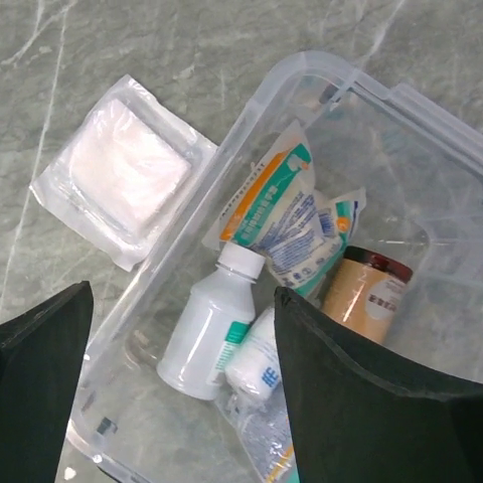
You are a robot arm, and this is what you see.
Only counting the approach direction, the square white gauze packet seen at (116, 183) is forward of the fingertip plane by 5.6 inches.
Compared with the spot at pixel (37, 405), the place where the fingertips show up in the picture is higher.
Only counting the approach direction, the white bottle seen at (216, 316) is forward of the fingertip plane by 2.3 inches.
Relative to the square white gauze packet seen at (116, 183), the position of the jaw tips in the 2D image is lower.
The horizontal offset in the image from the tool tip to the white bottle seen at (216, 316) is 0.7 inches right.
